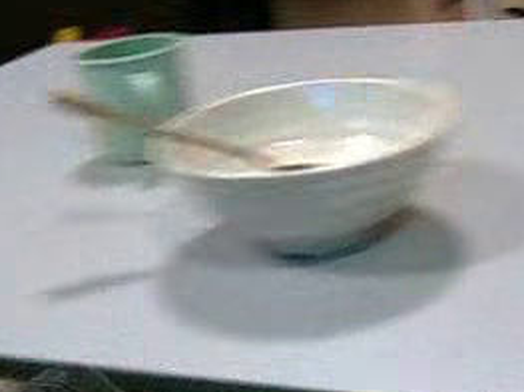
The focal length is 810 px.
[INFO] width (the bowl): 0.118 m
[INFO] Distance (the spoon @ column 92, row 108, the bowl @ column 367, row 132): 0.154 m
